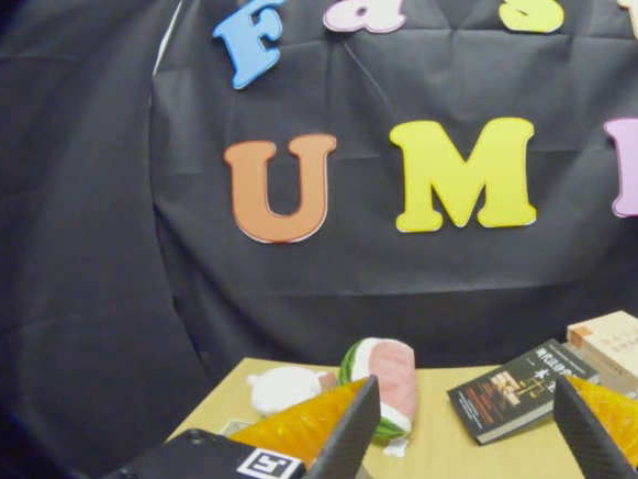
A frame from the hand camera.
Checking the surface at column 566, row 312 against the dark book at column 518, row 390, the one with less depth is the dark book at column 518, row 390.
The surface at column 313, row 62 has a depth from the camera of 34.2 inches.
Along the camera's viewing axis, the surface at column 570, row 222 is 27.4 inches out.
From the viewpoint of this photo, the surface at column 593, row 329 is 22.0 inches away.
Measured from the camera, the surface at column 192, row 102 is 39.9 inches away.
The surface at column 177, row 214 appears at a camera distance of 41.3 inches.
